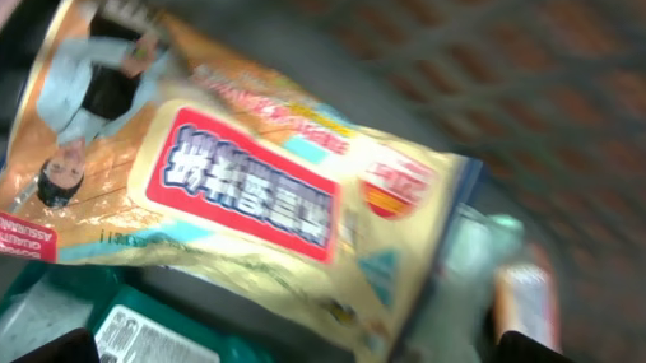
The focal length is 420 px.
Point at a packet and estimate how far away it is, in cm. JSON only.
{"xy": [185, 167], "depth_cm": 17.5}
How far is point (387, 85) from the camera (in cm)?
21.5
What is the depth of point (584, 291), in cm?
27.0
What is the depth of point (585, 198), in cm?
20.6
